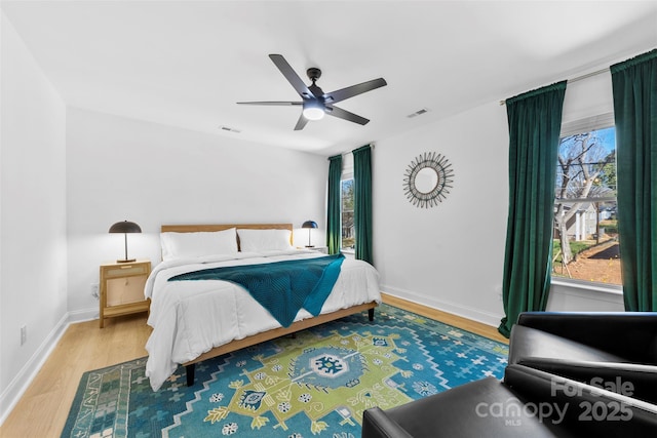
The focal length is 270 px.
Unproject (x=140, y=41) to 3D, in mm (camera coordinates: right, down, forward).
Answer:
(-1458, -1374, 2055)

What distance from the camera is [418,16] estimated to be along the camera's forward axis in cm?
182

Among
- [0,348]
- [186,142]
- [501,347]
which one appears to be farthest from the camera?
[186,142]

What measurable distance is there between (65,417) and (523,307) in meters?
3.80

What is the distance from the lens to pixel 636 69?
2.15 meters

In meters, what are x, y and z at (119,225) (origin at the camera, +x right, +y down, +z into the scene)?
(-2.43, 0.07, 3.09)

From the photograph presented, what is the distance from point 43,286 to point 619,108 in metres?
5.31

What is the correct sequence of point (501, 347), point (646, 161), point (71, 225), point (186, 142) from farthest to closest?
1. point (186, 142)
2. point (71, 225)
3. point (501, 347)
4. point (646, 161)

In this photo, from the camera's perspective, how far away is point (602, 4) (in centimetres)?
171

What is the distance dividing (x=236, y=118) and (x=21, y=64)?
193 centimetres

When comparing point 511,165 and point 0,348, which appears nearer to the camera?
point 0,348

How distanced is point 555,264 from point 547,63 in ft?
6.34

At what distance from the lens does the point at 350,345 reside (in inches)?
102

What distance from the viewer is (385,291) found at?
14.6ft

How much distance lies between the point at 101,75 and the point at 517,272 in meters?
4.59

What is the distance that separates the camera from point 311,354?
7.92 ft

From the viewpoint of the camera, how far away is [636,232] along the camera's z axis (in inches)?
82.7

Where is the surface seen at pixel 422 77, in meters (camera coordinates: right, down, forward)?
(0.91, -1.38, 2.59)

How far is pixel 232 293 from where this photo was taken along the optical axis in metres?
2.18

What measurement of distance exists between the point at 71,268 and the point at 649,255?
226 inches

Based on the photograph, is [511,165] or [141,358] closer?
[141,358]

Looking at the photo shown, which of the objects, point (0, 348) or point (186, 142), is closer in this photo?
point (0, 348)

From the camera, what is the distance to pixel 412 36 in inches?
79.0
